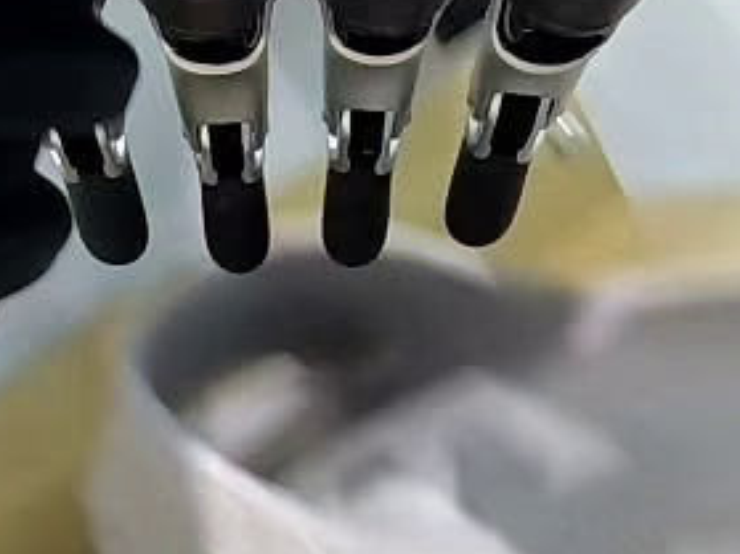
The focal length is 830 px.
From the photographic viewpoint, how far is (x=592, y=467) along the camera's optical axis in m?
0.22

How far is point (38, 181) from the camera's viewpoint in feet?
0.20

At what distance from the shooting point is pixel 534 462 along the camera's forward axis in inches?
8.76

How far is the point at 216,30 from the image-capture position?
0.13 meters

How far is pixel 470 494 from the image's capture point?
0.22 meters

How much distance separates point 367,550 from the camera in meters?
0.19

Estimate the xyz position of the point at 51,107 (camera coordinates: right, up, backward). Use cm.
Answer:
(-2.2, 1.2, -5.9)

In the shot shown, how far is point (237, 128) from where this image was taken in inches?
6.20

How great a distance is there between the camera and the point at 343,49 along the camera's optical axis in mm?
149

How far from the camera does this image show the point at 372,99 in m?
0.16
